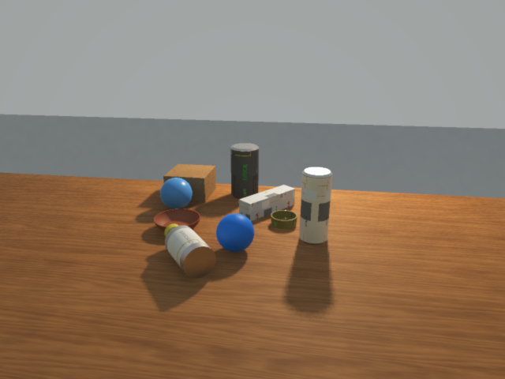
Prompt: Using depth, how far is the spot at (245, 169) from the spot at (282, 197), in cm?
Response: 11.1

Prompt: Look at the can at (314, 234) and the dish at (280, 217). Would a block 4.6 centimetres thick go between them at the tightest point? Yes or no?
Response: no

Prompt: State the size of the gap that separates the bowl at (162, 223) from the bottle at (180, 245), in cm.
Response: 1.9

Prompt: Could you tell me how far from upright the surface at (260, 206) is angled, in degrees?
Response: 0

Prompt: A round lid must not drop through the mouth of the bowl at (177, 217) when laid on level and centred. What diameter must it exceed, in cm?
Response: 8.7

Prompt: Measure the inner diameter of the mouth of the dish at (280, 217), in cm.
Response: 4.9

